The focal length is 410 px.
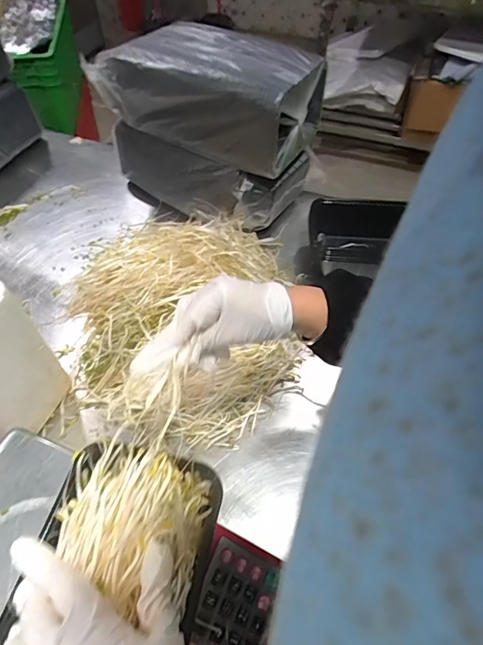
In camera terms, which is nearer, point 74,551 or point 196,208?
point 74,551

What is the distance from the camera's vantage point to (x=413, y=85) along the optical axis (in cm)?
214.6

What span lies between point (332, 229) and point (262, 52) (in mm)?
285

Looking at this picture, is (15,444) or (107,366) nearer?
(15,444)

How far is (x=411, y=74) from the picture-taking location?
2.126m

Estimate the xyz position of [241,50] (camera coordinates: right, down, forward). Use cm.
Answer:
(0.0, -40.3, 60.3)

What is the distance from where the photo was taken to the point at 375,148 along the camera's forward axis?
2.351m

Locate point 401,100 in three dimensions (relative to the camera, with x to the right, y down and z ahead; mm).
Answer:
(878, -1218, 2235)

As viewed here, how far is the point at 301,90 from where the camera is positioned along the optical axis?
1.907ft

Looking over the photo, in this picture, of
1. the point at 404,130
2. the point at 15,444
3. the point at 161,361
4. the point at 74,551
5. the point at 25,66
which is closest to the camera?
the point at 74,551

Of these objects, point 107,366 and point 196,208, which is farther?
point 196,208

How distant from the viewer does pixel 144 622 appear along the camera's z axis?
24.7 centimetres

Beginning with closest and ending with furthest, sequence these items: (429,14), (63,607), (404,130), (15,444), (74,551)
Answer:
(63,607)
(74,551)
(15,444)
(429,14)
(404,130)

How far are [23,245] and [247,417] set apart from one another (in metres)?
0.502

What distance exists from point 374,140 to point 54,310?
2.257 meters

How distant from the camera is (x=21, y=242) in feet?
2.341

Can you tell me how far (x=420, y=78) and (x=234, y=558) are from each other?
241.0 cm

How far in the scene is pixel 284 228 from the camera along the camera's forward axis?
737 mm

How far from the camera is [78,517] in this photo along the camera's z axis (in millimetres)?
296

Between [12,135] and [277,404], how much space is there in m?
0.776

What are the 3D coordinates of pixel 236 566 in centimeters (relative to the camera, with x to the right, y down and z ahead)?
(-0.5, 22.6, 37.7)

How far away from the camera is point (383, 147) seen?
2.314 metres

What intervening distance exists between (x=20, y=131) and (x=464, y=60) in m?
1.976
